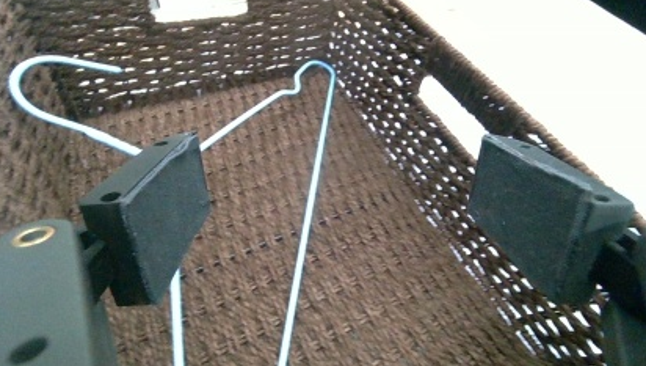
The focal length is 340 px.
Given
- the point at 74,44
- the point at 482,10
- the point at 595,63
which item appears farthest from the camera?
the point at 482,10

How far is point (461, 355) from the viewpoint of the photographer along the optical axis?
22.0 centimetres

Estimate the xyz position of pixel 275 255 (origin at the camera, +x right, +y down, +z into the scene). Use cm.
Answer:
(-3.4, 5.1, 24.2)

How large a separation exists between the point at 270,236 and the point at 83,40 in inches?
8.30

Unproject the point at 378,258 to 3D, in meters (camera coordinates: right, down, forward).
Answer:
(0.041, 0.056, 0.253)

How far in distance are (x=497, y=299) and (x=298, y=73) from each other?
10.80 inches

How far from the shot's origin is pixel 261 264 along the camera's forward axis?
23.6cm

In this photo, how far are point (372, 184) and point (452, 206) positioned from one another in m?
0.067

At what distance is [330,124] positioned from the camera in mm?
327

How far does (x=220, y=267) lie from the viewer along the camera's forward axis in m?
0.231

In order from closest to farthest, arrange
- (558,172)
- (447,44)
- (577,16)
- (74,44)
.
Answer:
(558,172), (447,44), (74,44), (577,16)

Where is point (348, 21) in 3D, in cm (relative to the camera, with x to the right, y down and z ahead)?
(2.4, -15.3, 32.1)

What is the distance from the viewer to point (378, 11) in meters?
0.279

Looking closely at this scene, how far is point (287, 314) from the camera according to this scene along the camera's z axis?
220mm

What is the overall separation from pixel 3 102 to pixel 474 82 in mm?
282

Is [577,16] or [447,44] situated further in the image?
[577,16]

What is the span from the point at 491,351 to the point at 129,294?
233 millimetres

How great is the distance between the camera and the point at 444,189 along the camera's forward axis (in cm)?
26.3

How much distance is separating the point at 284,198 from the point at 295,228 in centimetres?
2.8

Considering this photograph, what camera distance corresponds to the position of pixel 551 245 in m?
0.076

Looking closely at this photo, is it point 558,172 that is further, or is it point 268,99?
point 268,99

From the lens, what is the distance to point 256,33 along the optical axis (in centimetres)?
32.3

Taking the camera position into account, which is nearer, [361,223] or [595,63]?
[361,223]
